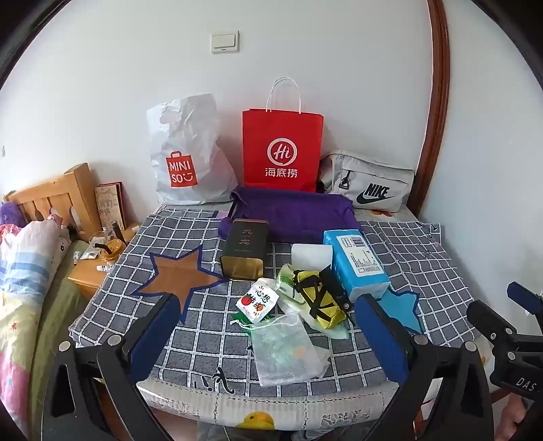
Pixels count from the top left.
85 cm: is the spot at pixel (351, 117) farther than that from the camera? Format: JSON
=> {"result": false}
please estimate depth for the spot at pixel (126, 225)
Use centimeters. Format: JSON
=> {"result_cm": 80.2}
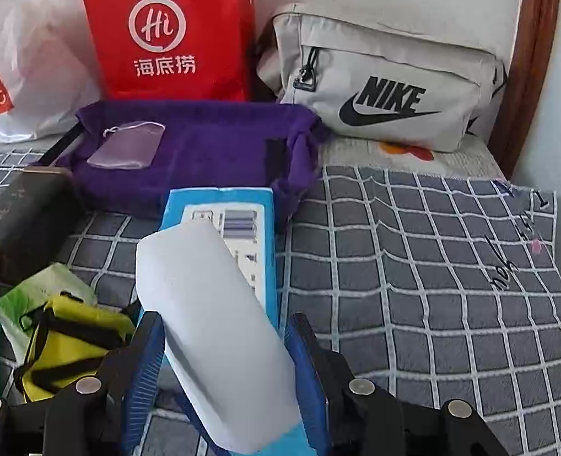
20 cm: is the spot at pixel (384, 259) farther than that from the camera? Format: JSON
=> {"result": true}
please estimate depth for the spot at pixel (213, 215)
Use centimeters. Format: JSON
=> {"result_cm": 25.7}
